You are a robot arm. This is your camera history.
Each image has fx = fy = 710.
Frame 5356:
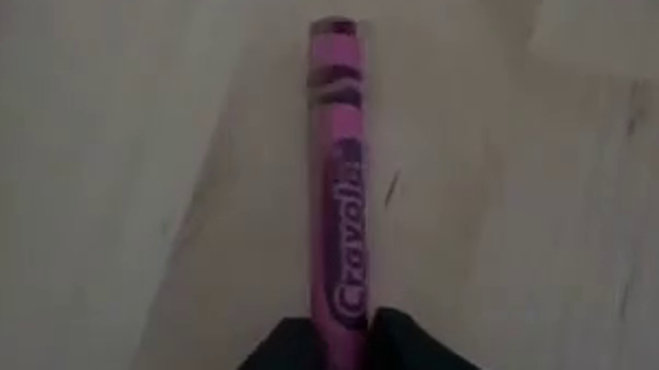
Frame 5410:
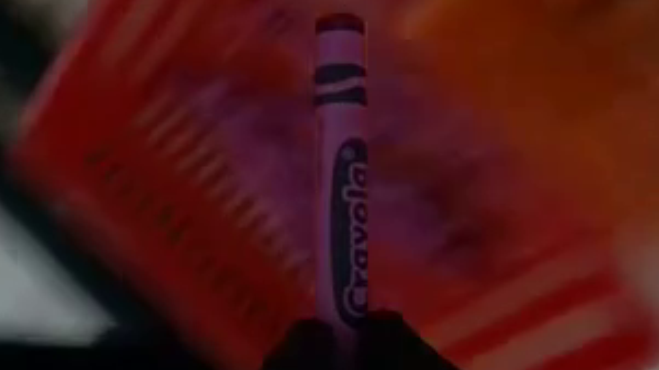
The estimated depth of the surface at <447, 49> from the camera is 158 mm.
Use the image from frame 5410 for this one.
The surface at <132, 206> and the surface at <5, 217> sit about 102 mm from each other.
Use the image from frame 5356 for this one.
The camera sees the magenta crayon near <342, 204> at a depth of 98 mm.
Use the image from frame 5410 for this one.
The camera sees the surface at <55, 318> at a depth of 320 mm.
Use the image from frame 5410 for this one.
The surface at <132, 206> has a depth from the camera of 230 mm.
